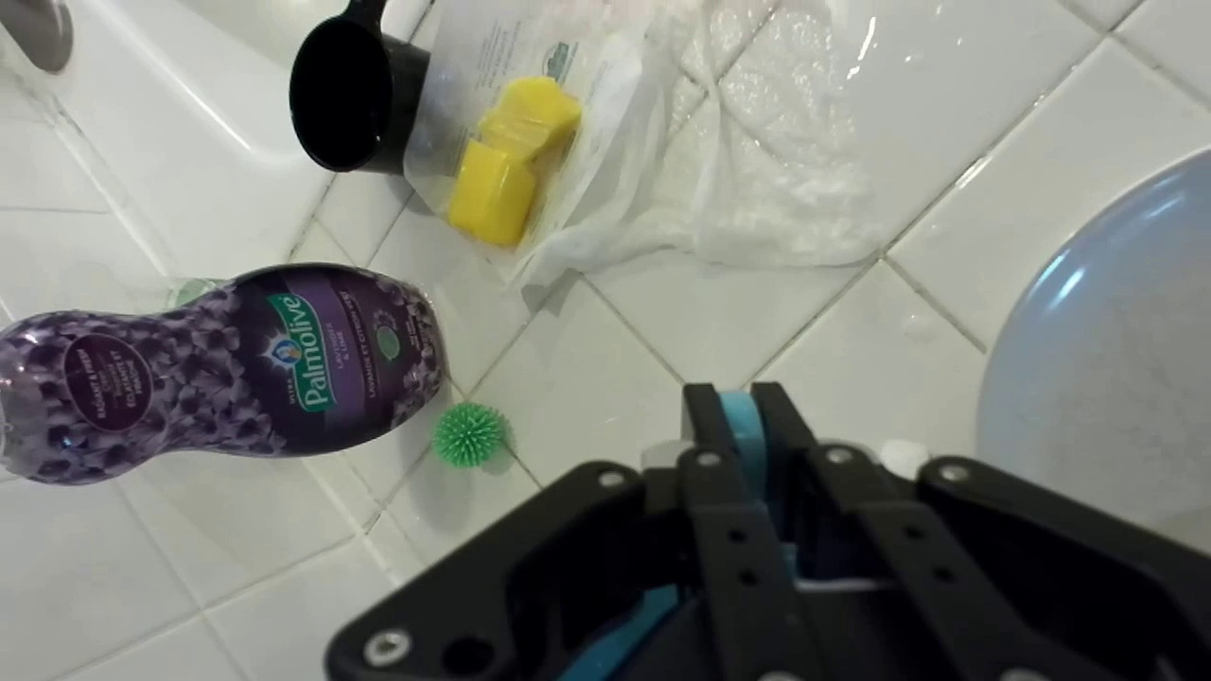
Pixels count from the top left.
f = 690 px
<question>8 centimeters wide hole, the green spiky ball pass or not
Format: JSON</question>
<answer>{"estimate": true}</answer>
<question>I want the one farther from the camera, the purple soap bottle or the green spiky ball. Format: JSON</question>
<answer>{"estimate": "green spiky ball"}</answer>
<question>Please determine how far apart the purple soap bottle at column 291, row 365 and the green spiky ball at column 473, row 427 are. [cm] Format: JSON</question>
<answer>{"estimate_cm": 10.3}</answer>
